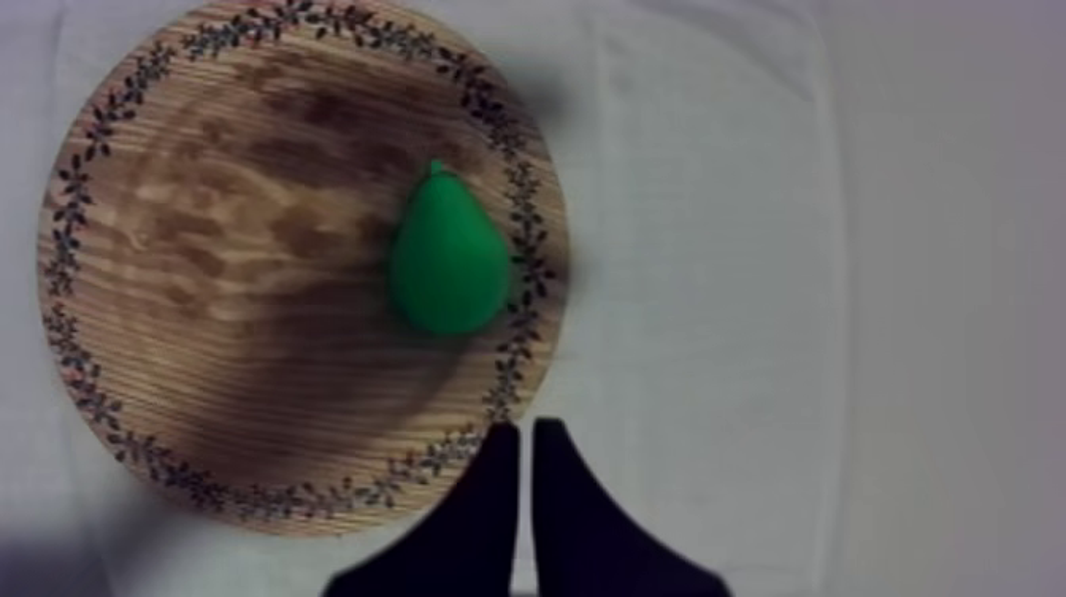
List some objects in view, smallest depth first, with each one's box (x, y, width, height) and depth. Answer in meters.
green pear: [389, 160, 122, 175], 0.290 m
round wooden plate: [38, 0, 530, 535], 0.293 m
white cloth: [823, 0, 243, 597], 0.369 m
white cloth: [0, 0, 847, 597], 0.399 m

